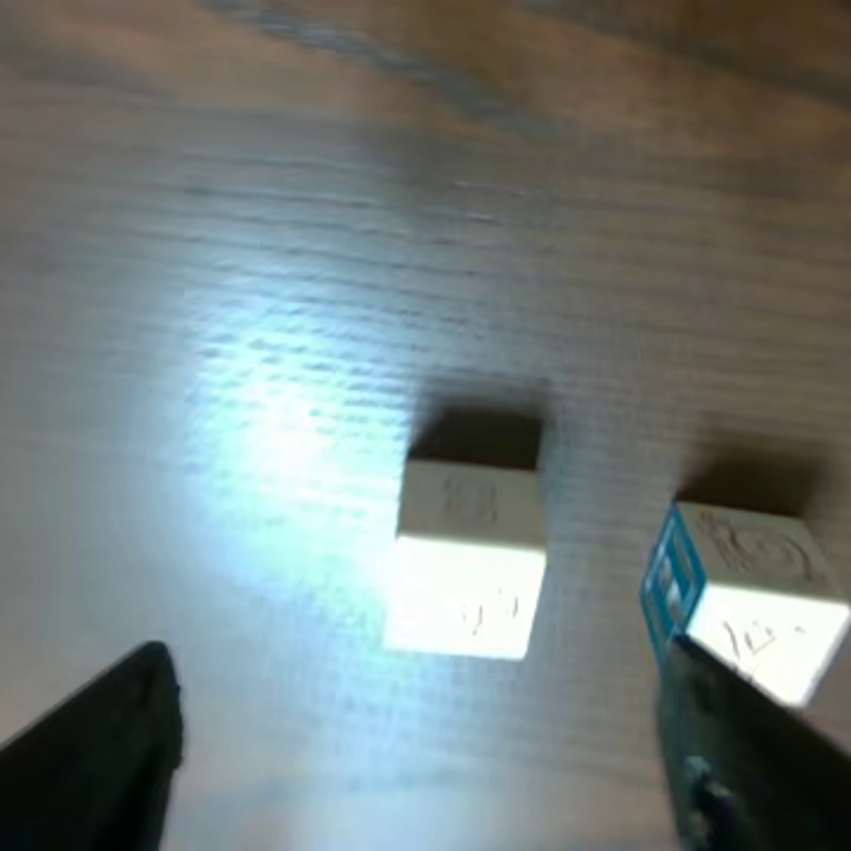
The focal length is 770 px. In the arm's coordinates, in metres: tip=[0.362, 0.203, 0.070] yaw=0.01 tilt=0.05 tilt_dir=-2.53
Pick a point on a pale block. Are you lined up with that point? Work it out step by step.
Pale block: at (471, 535)
Going straight down, the gripper lands at: (421, 414)
Error right in the image: about 0.011 m
Error up in the image: about -0.014 m
Image right, in the arm's axes = (cos(yaw), sin(yaw)) = (cos(0.01), sin(0.01)) = (1.000, 0.010)
Image up, in the arm's axes = (-sin(yaw), cos(yaw)) = (-0.010, 1.000)
Move = error right * image right + error up * image up = 0.011 * (1.000, 0.010) + (-0.014) * (-0.010, 1.000) = (0.011, -0.014) m
New position = tip + move = (0.362, 0.203) + (0.011, -0.014) = (0.373, 0.189) m
Distance to move = sqrt(0.011^2 + (-0.014)^2) = 0.018 m
Lined up (within 0.02 m)? 0.018 < 0.02, so yes
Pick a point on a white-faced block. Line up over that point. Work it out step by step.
White-faced block: at (738, 582)
Going straight down, the gripper lands at: (421, 414)
Error right in the image: about 0.065 m
Error up in the image: about -0.024 m
Image right, in the arm's axes = (cos(yaw), sin(yaw)) = (cos(0.01), sin(0.01)) = (1.000, 0.010)
Image up, in the arm's axes = (-sin(yaw), cos(yaw)) = (-0.010, 1.000)
Move = error right * image right + error up * image up = 0.065 * (1.000, 0.010) + (-0.024) * (-0.010, 1.000) = (0.065, -0.023) m
New position = tip + move = (0.362, 0.203) + (0.065, -0.023) = (0.427, 0.180) m
Distance to move = sqrt(0.065^2 + (-0.023)^2) = 0.069 m
Lined up to begin with (within 0.02 m)? 0.069 >= 0.02, so no
